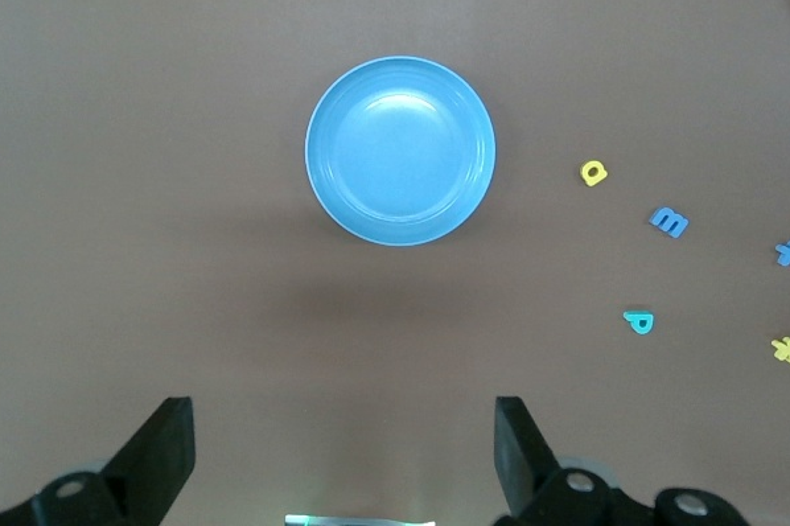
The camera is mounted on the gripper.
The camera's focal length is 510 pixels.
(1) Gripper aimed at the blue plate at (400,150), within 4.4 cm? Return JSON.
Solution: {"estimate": false}
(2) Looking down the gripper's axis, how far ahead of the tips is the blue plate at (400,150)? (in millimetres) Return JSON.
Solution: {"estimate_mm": 397}
